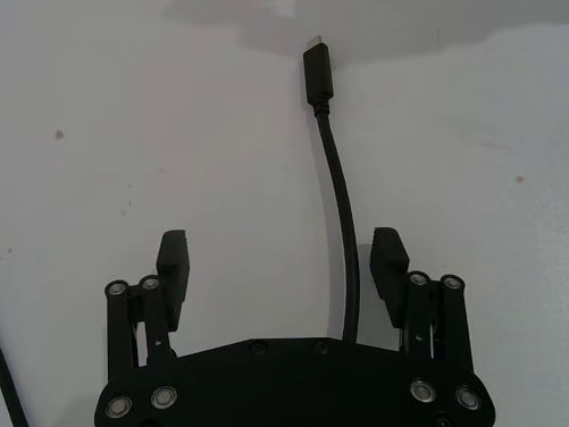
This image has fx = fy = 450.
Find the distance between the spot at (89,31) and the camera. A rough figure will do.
0.26 m
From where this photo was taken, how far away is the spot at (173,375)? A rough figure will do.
0.11 m
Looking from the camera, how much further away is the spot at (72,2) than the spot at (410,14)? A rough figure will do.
0.06 m
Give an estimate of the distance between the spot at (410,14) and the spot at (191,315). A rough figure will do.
0.17 m
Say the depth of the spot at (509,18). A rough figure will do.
0.20 m
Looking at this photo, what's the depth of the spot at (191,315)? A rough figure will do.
0.19 m
